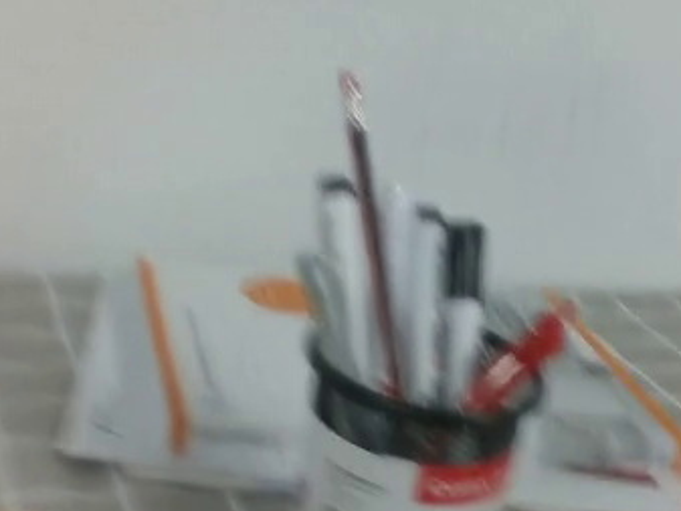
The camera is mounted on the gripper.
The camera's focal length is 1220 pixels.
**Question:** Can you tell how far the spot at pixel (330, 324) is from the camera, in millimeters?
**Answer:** 450 mm

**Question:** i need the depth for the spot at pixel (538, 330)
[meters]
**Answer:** 0.473 m

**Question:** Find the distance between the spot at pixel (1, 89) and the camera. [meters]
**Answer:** 0.673 m

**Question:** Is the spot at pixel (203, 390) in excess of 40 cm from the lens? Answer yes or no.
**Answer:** yes

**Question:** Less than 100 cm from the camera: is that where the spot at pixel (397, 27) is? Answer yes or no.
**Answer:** yes

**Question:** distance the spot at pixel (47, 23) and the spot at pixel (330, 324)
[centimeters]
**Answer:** 30.6 cm

